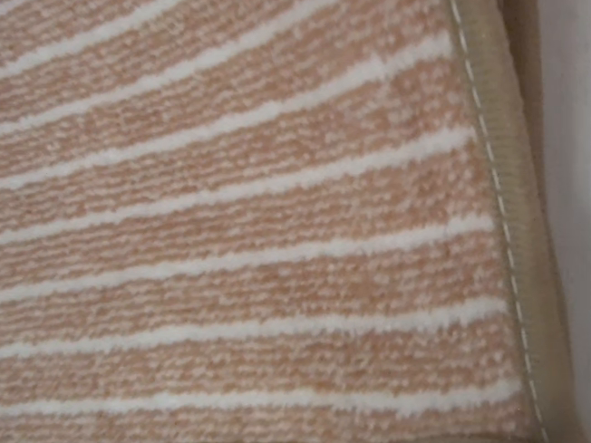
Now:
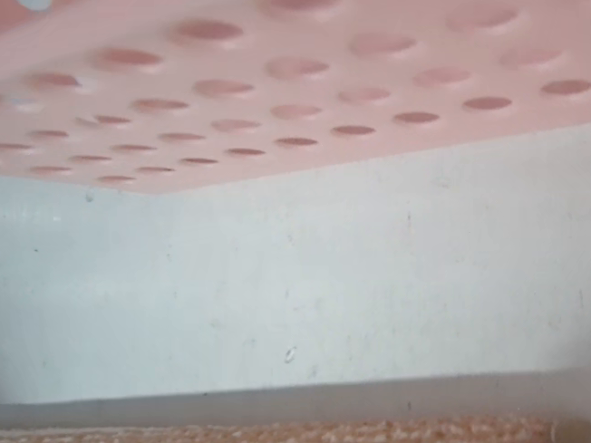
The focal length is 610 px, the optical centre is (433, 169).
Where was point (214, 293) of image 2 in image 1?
out of view
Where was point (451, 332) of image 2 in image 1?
out of view
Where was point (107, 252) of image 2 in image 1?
out of view
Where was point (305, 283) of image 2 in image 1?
out of view
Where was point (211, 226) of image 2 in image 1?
out of view
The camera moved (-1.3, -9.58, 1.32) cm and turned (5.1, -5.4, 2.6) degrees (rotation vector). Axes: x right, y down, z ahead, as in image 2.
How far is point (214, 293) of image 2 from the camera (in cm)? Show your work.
In image 1: out of view, so can't triangulate
Depth by eye: about 15.8 cm
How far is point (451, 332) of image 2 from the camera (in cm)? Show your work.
In image 1: out of view, so can't triangulate
Depth by eye: about 12.8 cm
